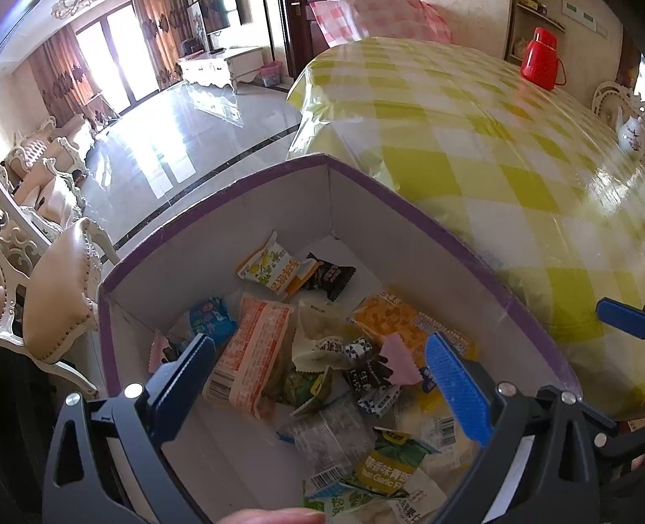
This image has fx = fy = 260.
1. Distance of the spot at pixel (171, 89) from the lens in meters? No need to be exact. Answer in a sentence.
In this image, the depth of the spot at pixel (171, 89) is roughly 3.1 m.
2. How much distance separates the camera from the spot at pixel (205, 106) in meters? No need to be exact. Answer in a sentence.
In this image, the depth of the spot at pixel (205, 106) is roughly 2.3 m.
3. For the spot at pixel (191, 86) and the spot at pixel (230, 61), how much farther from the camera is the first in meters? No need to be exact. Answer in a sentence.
The spot at pixel (191, 86) is more remote from the camera than the spot at pixel (230, 61) by 0.9 m.
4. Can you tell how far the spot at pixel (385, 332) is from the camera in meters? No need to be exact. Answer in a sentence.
From the viewpoint of this photo, the spot at pixel (385, 332) is 0.2 m away.
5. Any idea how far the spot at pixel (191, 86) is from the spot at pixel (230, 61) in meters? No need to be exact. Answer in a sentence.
The distance of the spot at pixel (191, 86) from the spot at pixel (230, 61) is about 1.4 m.
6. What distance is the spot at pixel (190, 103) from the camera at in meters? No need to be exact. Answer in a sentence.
The spot at pixel (190, 103) sits 2.4 m from the camera.
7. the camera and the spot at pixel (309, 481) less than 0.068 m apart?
No
